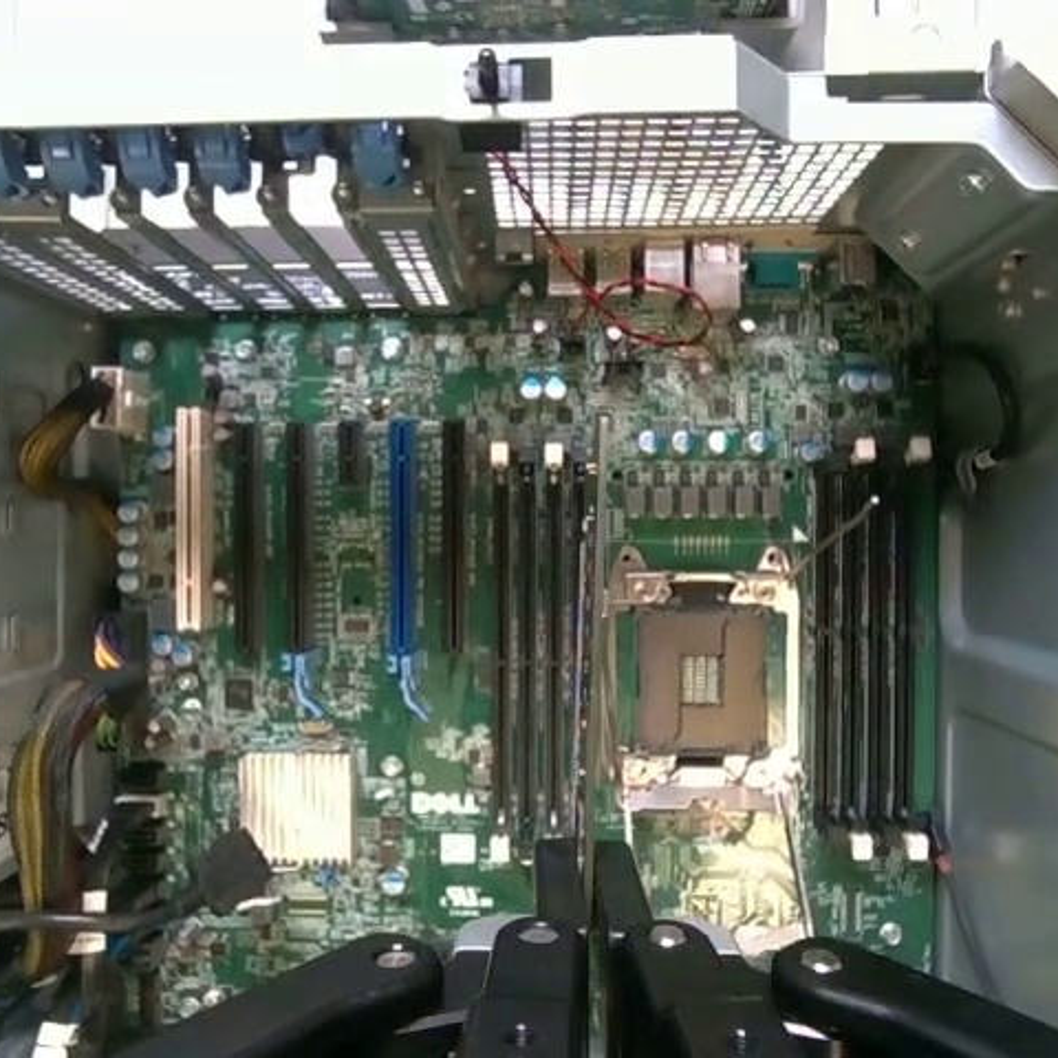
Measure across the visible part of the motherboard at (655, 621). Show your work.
Actual span ≈ 30.7 cm
Endpoints: (149, 657), (930, 603)
Span in the image = sqrt((930 - 149)^2 + (657 - 603)^2) = 783 px
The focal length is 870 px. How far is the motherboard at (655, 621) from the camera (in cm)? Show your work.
Depth = focal length * actual span / span in the image = 870 * 30.7 / 783 = 34.1 cm
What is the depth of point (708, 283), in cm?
30.9
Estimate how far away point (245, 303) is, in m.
0.33
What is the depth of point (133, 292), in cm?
31.1
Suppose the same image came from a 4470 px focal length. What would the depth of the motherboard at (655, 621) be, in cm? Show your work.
Depth = focal length * actual span / span in the image = 4470 * 30.7 / 783 = 175.3 cm
